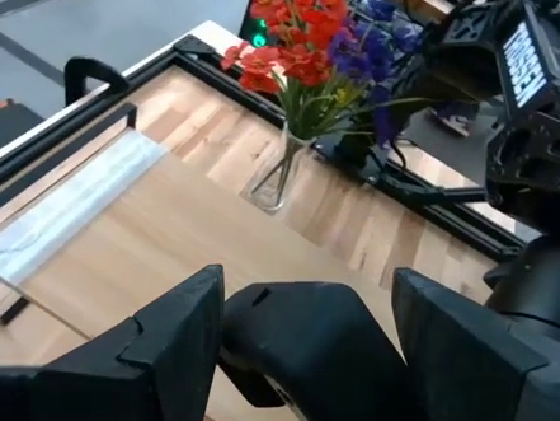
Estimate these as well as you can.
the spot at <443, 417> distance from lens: 8.1 centimetres
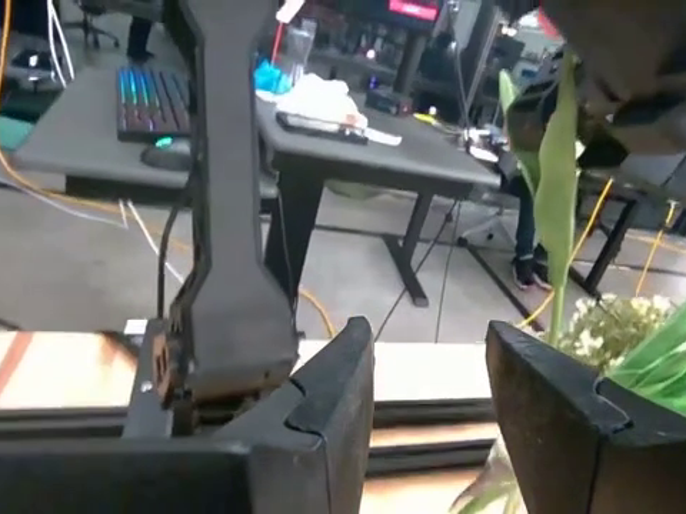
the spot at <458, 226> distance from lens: 322.0 centimetres
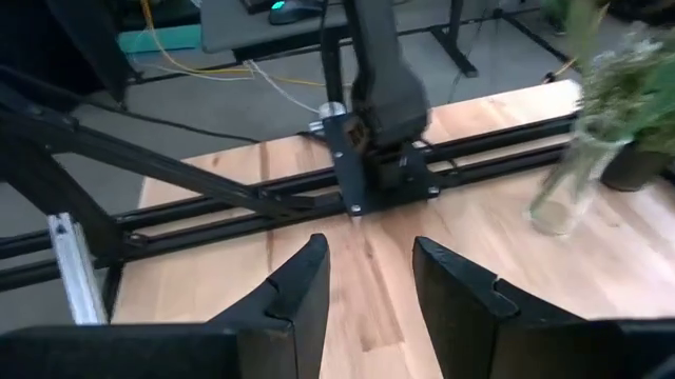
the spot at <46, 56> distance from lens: 209.4 centimetres
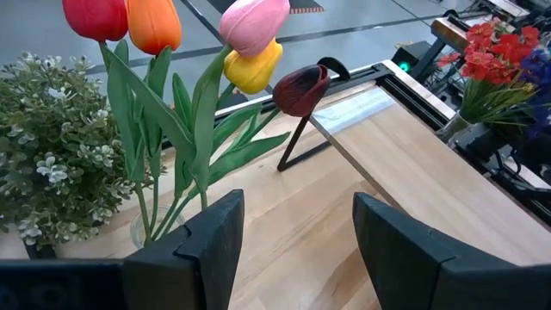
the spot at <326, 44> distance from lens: 281.1 centimetres
